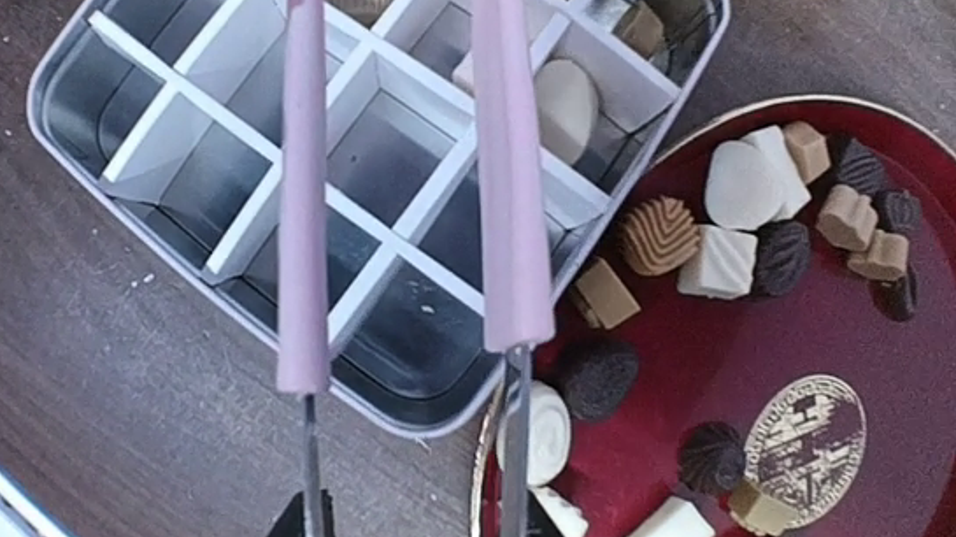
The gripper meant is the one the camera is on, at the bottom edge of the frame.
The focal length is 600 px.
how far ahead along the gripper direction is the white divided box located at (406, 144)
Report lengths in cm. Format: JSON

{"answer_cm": 14.9}

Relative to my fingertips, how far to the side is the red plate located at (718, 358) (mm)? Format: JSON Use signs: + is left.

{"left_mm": -122}

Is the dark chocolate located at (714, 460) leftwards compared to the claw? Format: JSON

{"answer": false}

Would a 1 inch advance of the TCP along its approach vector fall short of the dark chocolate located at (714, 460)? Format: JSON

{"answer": true}

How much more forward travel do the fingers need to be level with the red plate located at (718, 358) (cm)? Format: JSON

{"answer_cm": 10.3}

